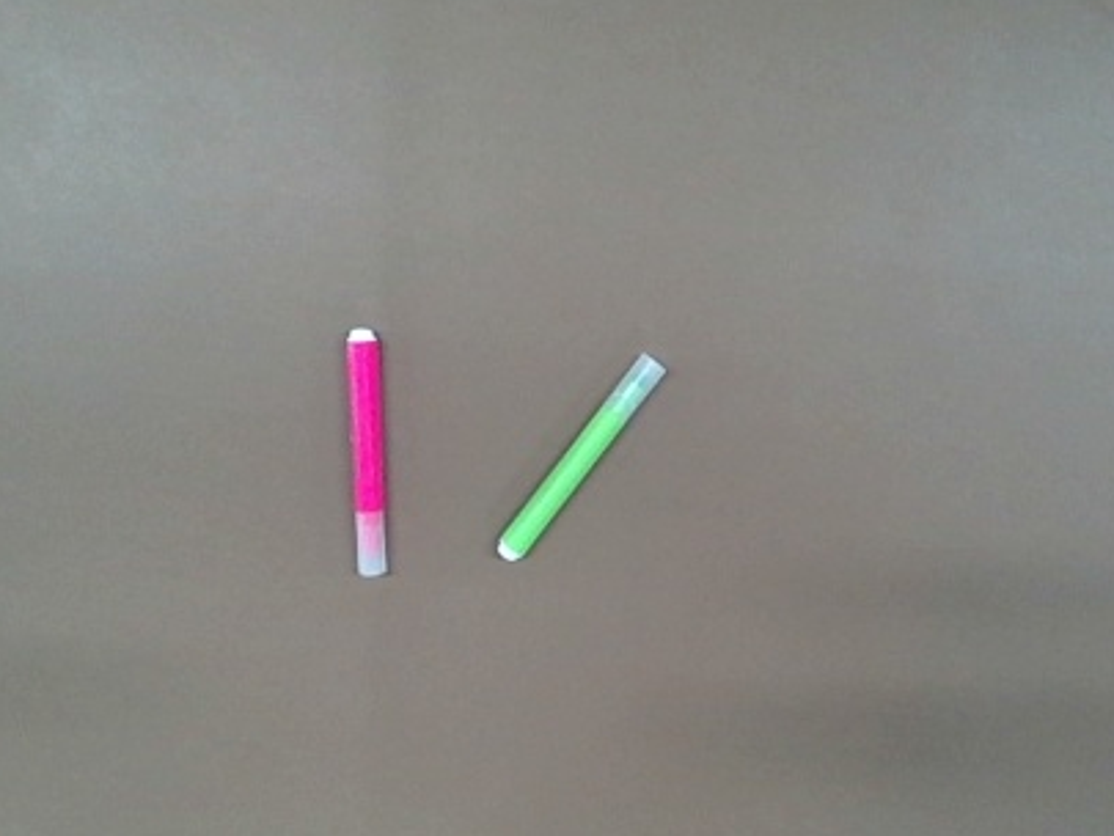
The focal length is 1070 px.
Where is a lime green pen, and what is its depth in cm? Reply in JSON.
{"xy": [645, 372], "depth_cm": 56.1}
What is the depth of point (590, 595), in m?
0.594
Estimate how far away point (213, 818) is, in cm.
62.8
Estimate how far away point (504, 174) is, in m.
0.549
